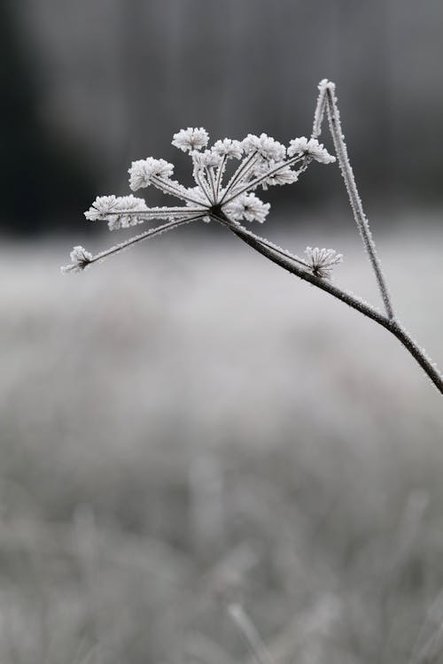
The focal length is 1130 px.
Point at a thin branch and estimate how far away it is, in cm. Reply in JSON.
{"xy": [353, 189], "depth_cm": 32.8}
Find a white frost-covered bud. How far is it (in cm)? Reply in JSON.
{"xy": [116, 211], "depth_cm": 34.3}
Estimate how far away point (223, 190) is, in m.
0.353
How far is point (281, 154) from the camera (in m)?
0.342
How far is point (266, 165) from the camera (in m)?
0.352
